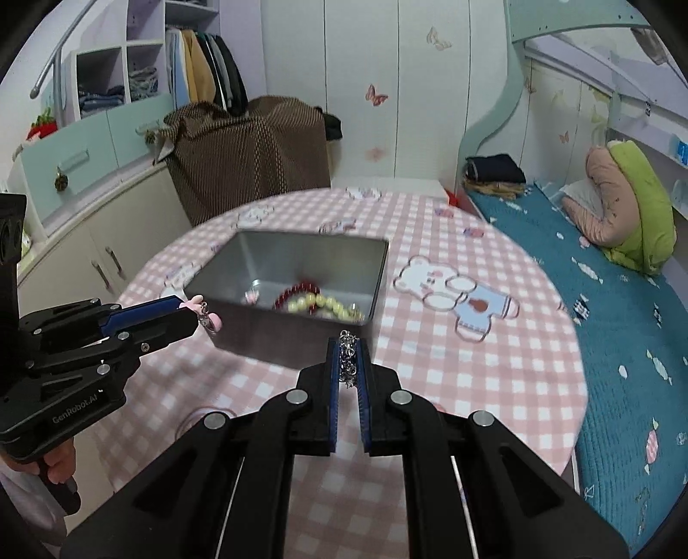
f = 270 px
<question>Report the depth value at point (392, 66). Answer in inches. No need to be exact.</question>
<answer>42 in.</answer>
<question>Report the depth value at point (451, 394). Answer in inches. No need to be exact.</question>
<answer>7 in.</answer>
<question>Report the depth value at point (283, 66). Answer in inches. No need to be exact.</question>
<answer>44 in.</answer>
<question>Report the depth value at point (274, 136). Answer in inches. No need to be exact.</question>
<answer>29 in.</answer>
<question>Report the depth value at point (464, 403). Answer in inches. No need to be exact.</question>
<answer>7 in.</answer>
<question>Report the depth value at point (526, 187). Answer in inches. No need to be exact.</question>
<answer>50 in.</answer>
